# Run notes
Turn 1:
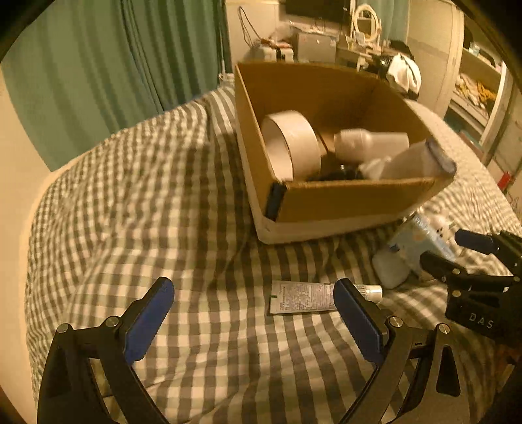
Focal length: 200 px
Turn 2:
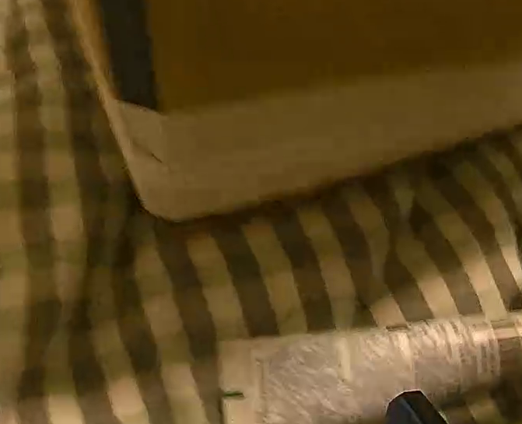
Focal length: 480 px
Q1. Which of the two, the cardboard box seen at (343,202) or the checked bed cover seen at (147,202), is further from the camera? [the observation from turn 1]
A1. I'd go with the checked bed cover.

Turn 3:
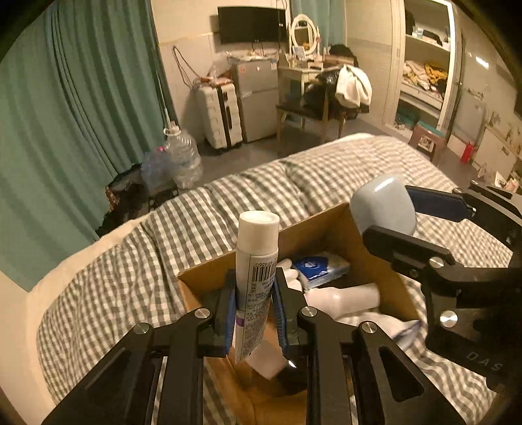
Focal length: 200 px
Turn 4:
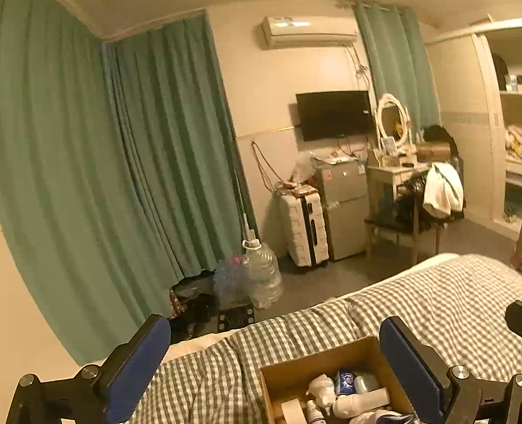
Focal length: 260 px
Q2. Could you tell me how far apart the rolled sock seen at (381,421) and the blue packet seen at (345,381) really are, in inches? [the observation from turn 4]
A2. Looks like 5.5 inches.

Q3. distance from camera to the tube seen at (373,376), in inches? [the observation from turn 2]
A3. It's about 5.4 inches away.

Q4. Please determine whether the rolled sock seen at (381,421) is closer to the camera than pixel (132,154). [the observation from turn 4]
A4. yes

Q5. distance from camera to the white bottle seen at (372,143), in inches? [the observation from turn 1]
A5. 7.9 inches, roughly.

